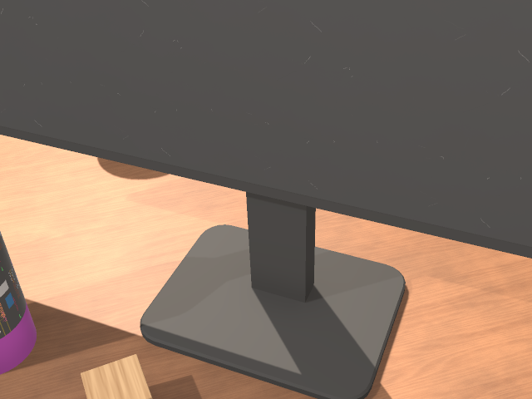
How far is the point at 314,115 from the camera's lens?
48.8cm

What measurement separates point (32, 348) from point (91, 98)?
234 mm

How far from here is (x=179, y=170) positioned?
1.892 feet

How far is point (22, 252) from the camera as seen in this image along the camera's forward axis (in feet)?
2.33

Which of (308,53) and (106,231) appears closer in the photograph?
(308,53)

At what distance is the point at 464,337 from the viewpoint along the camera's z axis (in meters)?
0.60

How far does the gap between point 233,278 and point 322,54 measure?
0.28 m

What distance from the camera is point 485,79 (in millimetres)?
422

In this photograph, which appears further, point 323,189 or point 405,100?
point 323,189

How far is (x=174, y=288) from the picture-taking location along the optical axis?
64.9cm

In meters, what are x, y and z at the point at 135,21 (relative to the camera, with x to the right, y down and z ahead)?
(-0.098, -0.133, 0.501)

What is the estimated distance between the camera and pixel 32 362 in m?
0.60

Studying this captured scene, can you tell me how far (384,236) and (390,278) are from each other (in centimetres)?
7.3

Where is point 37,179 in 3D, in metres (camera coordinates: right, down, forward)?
(-0.278, -0.025, 0.815)

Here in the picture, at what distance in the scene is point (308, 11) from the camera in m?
0.44

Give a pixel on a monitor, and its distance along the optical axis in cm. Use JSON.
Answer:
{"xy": [293, 142], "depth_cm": 51.0}

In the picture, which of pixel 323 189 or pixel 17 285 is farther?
pixel 17 285

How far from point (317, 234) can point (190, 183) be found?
175mm
